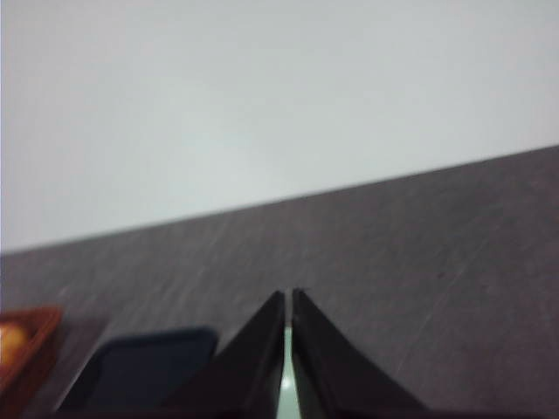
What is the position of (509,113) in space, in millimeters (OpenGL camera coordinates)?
(362, 156, -647)

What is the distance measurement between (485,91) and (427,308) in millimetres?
397

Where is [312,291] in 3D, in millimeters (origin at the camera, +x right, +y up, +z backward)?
(32, -105, -503)

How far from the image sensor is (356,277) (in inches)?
19.85

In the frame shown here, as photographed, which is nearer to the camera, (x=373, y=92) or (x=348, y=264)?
(x=348, y=264)

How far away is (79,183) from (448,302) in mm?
705

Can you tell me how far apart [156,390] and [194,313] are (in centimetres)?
11.9

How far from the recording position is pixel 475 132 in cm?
66.7

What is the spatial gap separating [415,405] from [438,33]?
0.648 meters

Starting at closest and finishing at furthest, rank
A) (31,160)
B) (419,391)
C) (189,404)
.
(189,404)
(419,391)
(31,160)

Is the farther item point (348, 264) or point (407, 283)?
point (348, 264)

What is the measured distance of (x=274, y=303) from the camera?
11.5cm

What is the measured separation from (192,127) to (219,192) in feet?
0.443

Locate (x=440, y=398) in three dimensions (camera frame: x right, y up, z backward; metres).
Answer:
(0.130, -0.161, -0.337)

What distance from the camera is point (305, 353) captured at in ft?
0.295

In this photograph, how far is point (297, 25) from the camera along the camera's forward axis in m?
0.617

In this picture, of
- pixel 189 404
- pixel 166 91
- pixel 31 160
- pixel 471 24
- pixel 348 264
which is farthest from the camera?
pixel 31 160

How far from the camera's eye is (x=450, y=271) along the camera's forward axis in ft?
1.541

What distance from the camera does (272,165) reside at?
731mm

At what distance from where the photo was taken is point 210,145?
2.374ft

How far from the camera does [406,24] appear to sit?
0.603 m

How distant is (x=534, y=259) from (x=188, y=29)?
0.587 meters

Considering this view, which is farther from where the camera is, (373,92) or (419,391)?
(373,92)
